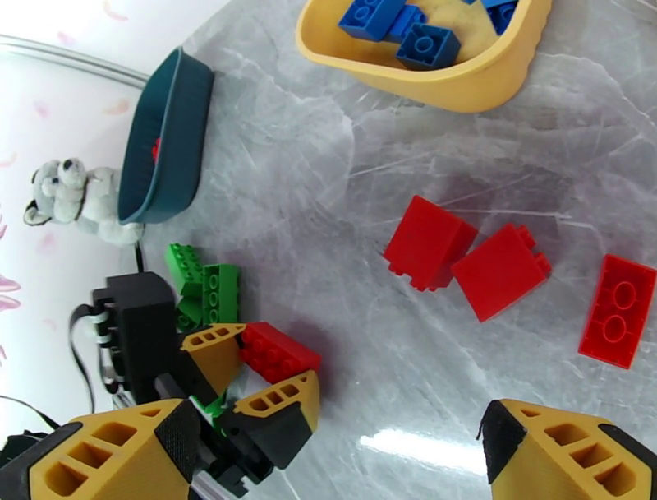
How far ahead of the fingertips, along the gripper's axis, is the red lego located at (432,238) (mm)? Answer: Roughly 98 millimetres.
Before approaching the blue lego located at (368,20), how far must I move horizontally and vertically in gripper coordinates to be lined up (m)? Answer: Right: 0.020 metres, up: 0.136 metres.
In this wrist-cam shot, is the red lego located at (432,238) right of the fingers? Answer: Yes.
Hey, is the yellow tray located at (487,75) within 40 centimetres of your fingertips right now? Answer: Yes.
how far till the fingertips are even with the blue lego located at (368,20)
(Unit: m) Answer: Roughly 0.191 metres.
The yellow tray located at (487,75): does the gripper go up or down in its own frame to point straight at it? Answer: Up.
